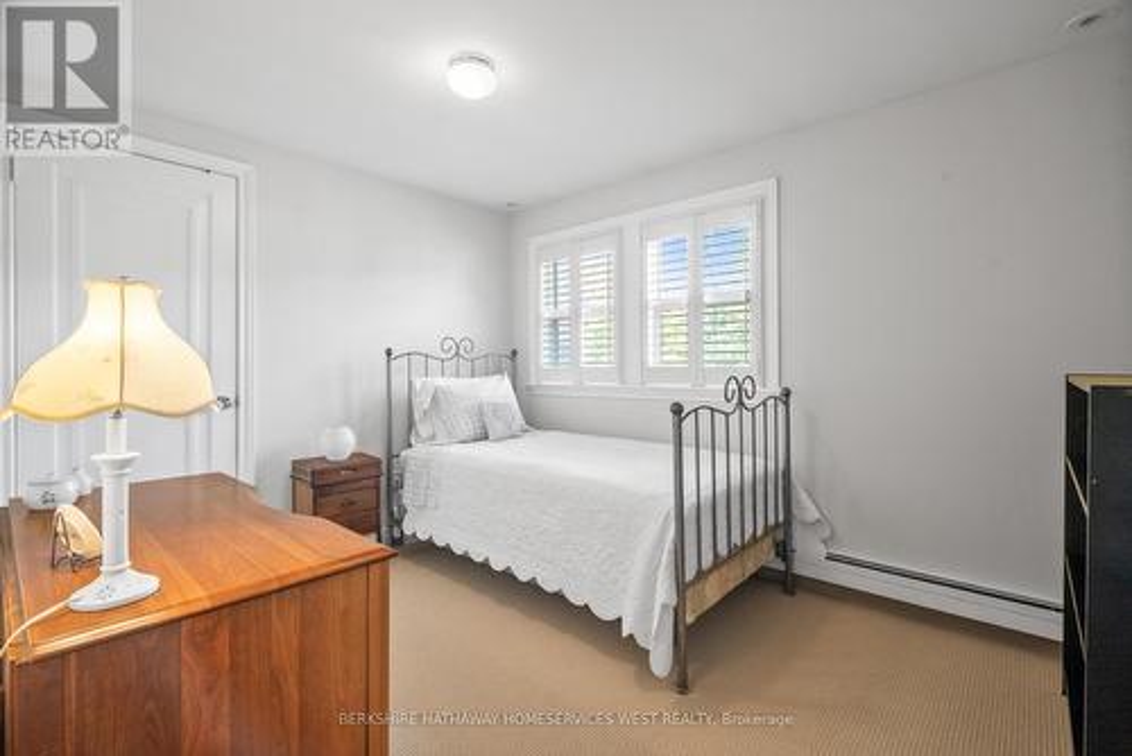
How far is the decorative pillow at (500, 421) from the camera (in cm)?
360.0
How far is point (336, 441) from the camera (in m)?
3.088
